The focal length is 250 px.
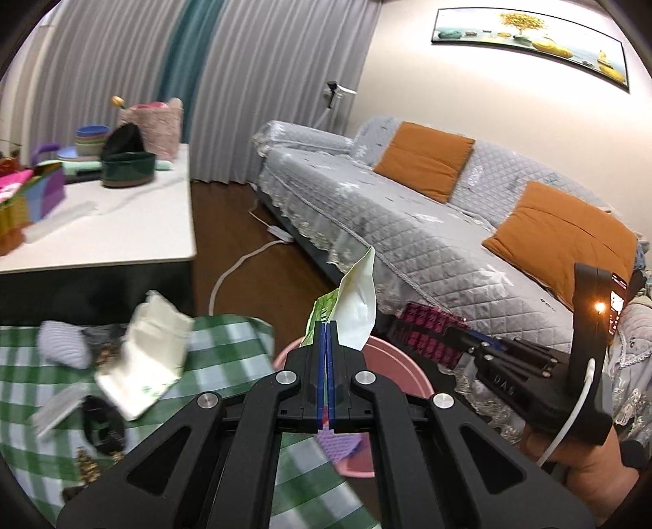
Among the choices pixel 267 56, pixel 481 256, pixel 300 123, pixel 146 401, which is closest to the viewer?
pixel 146 401

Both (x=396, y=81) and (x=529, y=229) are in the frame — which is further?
(x=396, y=81)

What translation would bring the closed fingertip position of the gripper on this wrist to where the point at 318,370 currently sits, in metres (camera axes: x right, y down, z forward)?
(-0.003, 0.004, -0.043)

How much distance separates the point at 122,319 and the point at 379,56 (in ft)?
8.394

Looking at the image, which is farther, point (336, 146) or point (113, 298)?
point (336, 146)

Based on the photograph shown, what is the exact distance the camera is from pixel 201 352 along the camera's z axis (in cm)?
26.4

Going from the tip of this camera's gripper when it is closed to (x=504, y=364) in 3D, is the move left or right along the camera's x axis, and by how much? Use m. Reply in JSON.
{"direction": "right", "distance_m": 0.123}

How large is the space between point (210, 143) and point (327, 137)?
952 millimetres

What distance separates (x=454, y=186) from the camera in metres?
1.138

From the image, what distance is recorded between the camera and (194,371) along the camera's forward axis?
23.8 cm

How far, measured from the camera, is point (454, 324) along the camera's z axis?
8.39 inches

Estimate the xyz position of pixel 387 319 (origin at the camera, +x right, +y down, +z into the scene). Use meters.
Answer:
(0.189, 0.168, 0.747)

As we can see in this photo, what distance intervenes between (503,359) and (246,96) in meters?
2.209

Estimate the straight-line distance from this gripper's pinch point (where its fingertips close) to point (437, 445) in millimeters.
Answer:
86

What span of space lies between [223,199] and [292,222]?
773 millimetres

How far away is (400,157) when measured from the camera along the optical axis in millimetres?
1284

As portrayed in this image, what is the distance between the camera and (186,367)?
238mm

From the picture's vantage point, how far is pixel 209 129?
1641mm

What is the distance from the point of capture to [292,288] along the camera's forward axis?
95.6 cm

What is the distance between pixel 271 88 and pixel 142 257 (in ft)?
6.824

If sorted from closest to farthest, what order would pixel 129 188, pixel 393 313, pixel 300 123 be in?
pixel 129 188 < pixel 393 313 < pixel 300 123

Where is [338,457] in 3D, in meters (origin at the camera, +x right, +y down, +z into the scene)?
(0.023, 0.376, 0.385)

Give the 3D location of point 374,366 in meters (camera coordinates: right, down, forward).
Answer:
(0.087, 0.182, 0.423)

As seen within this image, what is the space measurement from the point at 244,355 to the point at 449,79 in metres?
1.855

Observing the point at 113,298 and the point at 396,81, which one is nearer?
the point at 113,298

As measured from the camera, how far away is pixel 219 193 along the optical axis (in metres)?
1.737

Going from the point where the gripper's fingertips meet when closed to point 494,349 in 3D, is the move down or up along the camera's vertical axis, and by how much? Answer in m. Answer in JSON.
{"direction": "down", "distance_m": 0.031}
